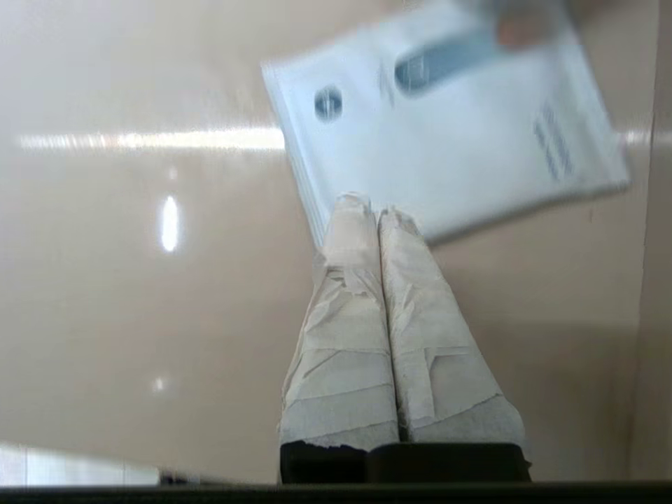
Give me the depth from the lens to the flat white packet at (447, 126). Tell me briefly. Close to 18.4 cm.
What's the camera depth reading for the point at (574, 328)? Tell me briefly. 17.8 cm or so.
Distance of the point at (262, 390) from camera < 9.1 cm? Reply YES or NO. NO
